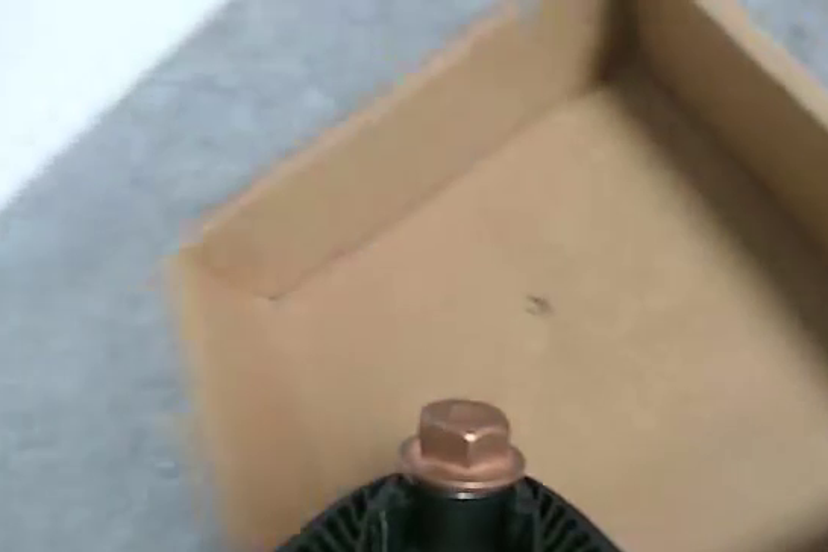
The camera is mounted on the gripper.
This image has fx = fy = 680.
If something struck the cardboard box at 610,226 on its left as seen in the photo, would the cardboard box at 610,226 move toward the middle or the edge of the frame?
A) the edge
B) the middle
A
Which way must the camera pan, right or left, for the cardboard box at 610,226 to arrive at the middle of the frame?
A) right
B) left
A
